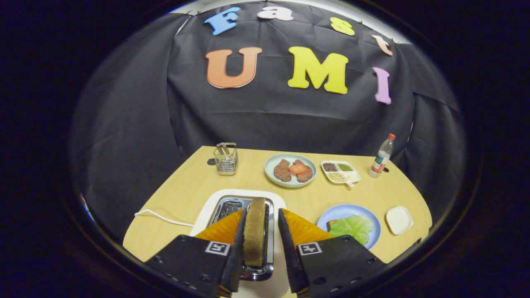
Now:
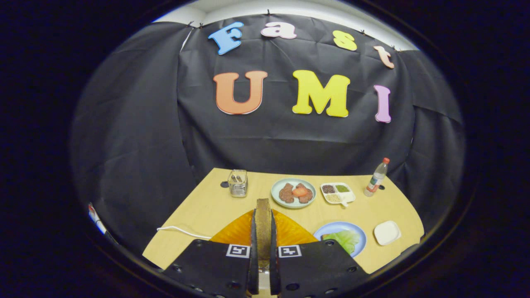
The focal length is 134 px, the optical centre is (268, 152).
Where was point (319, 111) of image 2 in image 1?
[316, 86]
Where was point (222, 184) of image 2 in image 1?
[208, 162]
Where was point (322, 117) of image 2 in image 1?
[320, 93]
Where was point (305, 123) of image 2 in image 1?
[302, 97]
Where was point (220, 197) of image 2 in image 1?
[206, 176]
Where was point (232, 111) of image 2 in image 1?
[223, 85]
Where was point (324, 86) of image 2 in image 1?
[321, 62]
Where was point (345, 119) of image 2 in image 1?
[345, 96]
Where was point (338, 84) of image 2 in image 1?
[336, 61]
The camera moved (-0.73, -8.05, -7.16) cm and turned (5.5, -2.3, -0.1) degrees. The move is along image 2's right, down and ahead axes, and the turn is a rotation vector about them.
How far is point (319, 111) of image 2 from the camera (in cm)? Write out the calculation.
Match in image 1: (316, 86)
Lens distortion: too large to triangulate
Estimated depth: about 71.0 cm
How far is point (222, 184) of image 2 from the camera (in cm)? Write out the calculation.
Match in image 1: (208, 162)
Lens distortion: too large to triangulate
Estimated depth: about 60.4 cm
